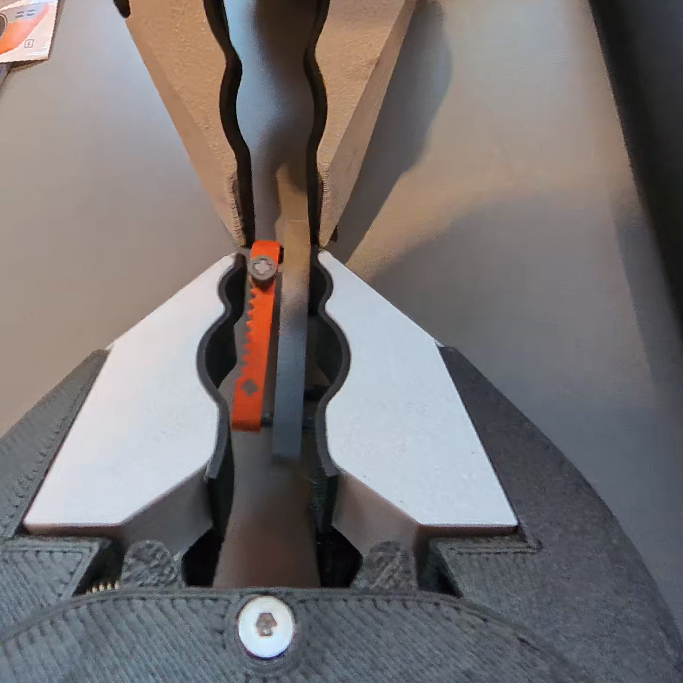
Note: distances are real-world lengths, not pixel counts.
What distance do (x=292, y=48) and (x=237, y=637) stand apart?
0.615ft

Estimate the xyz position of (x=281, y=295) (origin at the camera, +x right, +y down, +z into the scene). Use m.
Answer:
(-0.018, -0.013, 0.133)

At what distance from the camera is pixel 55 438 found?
7.2cm

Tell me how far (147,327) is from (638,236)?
13.1 cm

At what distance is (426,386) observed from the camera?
8.9cm

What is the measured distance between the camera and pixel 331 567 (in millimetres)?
138

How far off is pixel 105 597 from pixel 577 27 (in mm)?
190

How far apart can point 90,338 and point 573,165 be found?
6.72 inches

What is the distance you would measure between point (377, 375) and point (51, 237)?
6.31 inches

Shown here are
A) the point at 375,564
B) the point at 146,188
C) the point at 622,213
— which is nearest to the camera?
the point at 375,564

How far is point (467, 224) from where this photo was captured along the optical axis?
147 millimetres

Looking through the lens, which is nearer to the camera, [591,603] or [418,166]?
[591,603]

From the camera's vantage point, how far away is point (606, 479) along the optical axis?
130 millimetres

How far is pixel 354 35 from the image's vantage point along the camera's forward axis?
0.349 ft

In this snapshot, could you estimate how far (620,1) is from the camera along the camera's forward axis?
139 mm

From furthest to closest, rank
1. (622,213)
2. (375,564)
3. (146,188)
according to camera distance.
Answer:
(146,188)
(622,213)
(375,564)

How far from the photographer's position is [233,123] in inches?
4.66

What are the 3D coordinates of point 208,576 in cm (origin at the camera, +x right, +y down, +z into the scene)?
(-4.1, 7.0, 14.3)

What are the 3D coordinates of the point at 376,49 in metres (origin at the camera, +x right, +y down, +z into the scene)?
(0.008, -0.070, 0.108)

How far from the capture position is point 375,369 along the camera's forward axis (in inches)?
3.61

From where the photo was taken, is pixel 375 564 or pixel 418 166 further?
pixel 418 166

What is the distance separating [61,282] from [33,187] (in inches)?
2.00

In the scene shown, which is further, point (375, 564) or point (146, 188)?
point (146, 188)
